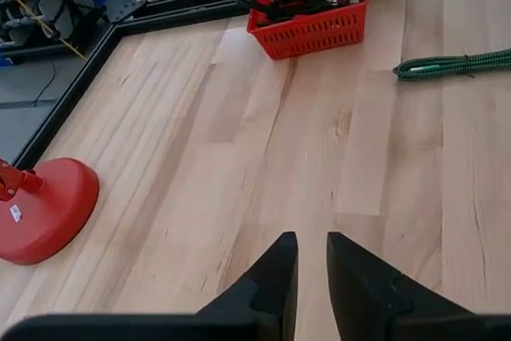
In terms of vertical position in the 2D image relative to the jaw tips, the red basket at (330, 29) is further up.
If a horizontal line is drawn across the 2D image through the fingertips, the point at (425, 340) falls below it.
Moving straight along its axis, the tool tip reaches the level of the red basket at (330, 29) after 36.4 cm.
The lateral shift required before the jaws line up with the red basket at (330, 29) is 4.7 cm right.
